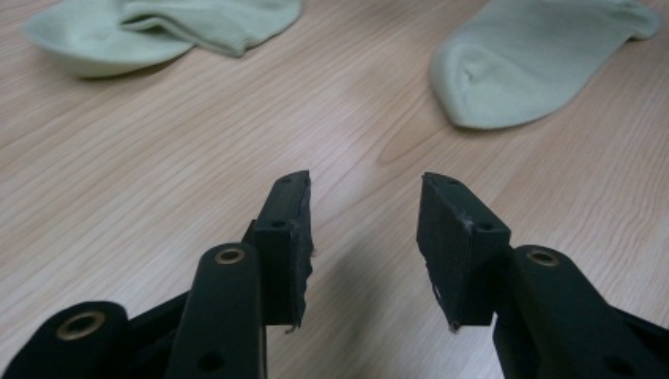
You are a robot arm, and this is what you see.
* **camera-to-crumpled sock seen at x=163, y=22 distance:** 7 inches
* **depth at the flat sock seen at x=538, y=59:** 8 inches
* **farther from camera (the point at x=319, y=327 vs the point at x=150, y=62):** the point at x=150, y=62
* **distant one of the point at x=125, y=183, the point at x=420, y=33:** the point at x=420, y=33
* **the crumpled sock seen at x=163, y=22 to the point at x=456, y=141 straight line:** 6 inches
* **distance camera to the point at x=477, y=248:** 3 inches
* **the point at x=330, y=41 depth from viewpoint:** 8 inches
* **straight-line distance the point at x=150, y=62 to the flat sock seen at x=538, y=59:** 8 inches
